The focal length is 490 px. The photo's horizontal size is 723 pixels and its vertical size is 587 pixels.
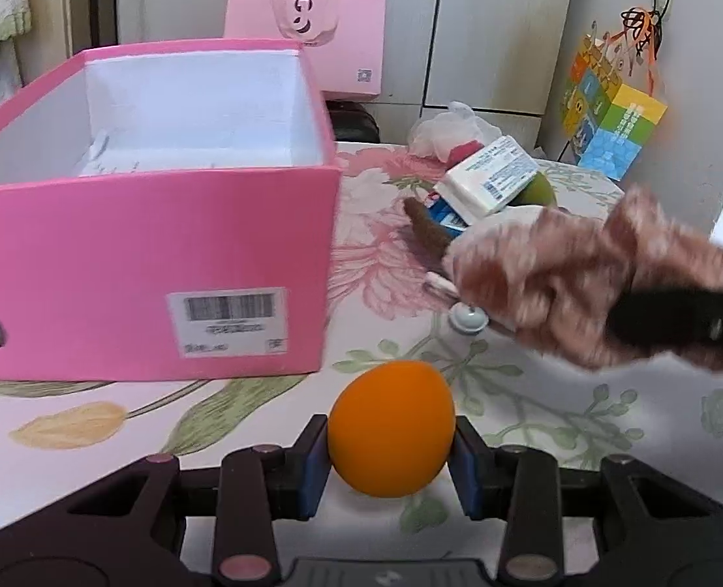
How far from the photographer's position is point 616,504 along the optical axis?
0.235 feet

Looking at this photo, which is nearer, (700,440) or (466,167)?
(700,440)

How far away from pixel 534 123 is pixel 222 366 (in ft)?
3.956

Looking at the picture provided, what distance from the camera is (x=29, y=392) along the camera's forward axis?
8.03 inches

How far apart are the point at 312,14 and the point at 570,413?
0.879 m

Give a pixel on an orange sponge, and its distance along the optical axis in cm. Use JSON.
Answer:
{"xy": [391, 426], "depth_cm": 12.8}

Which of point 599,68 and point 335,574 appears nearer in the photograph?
point 335,574

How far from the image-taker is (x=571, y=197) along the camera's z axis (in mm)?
447

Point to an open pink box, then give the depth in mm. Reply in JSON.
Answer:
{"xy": [119, 262], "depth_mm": 175}

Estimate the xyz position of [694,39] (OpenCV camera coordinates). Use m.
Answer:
(0.579, -0.460, 0.622)

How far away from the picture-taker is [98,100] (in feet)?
1.233

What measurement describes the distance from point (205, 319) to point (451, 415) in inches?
4.59

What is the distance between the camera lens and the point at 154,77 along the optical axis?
376mm

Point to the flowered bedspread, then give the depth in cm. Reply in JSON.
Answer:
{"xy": [543, 419], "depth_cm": 22.8}

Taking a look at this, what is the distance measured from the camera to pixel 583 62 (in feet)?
2.792

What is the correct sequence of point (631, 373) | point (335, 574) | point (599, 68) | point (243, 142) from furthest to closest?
1. point (599, 68)
2. point (243, 142)
3. point (631, 373)
4. point (335, 574)

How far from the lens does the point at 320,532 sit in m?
0.173

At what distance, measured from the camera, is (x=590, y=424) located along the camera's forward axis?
226 mm

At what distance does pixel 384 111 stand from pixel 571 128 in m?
0.438

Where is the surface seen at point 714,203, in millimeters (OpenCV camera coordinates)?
(575, -155, 637)
